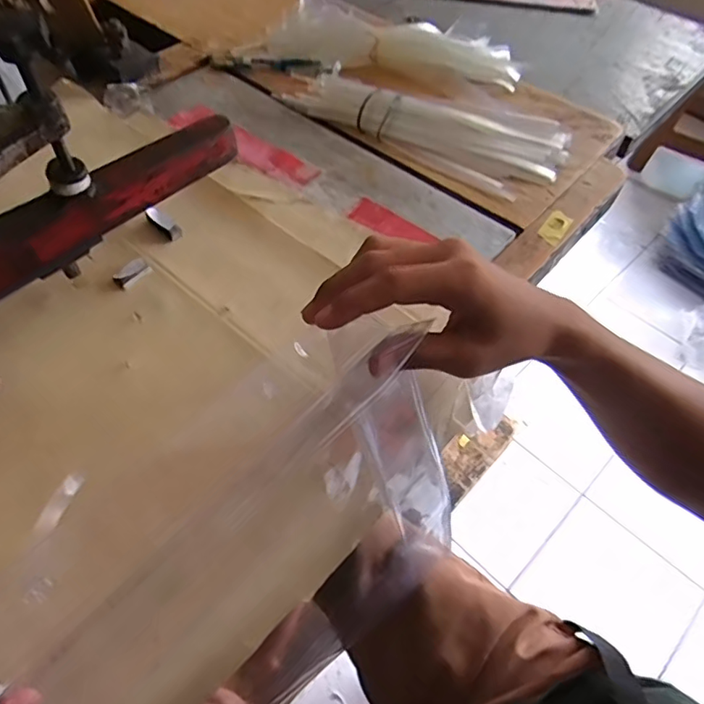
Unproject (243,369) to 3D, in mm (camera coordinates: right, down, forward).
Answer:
(-73, 12, 367)

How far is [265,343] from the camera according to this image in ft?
1.252

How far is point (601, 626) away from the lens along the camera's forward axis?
1367 mm

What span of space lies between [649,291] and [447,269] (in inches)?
73.60

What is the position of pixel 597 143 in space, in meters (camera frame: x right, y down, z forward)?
(0.254, -0.215, 0.563)

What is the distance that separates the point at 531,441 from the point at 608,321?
0.638m

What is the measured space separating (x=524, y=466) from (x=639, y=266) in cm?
98.8

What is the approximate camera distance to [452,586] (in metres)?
0.474

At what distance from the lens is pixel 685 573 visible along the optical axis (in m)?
1.276

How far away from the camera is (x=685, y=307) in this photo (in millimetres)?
1866

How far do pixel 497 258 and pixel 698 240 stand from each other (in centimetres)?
184.3

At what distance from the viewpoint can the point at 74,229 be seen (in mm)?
358

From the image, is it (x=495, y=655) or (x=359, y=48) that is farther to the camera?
(x=359, y=48)

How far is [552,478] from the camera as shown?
4.580 ft

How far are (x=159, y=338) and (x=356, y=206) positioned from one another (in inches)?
8.20

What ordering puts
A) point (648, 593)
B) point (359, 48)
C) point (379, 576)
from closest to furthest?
1. point (379, 576)
2. point (359, 48)
3. point (648, 593)

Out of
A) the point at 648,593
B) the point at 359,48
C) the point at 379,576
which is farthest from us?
the point at 648,593

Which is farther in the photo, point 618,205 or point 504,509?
point 618,205

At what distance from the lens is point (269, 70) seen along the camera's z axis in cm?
62.2

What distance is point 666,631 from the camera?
1301mm

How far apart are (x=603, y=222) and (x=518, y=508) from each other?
3.953ft

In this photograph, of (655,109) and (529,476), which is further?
(529,476)

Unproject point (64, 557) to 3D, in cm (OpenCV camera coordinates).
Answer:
(-14.9, 10.7, 28.4)
